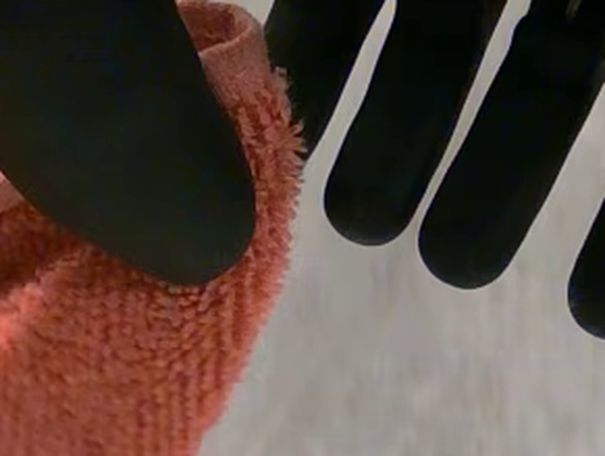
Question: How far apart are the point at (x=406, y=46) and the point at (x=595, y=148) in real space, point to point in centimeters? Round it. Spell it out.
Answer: Fifty-one centimetres.

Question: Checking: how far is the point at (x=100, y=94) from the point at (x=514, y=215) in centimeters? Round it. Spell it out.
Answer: Eight centimetres.

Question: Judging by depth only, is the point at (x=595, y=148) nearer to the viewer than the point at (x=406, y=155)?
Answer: Nope.

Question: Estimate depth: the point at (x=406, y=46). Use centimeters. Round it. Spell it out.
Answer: Fourteen centimetres.

